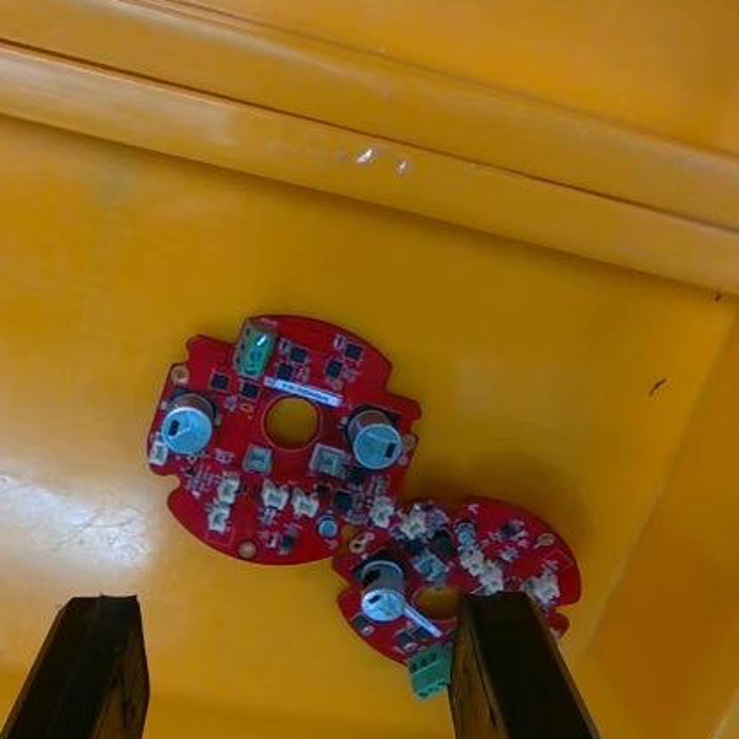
Depth-wise, of the glossy yellow bin and the large round red circuit board located at (241, 491), the nearer is the glossy yellow bin.
Side to side, the width of the large round red circuit board located at (241, 491) is about four inches.
The large round red circuit board located at (241, 491) and the glossy yellow bin located at (133, 54) sit about six inches from each other.
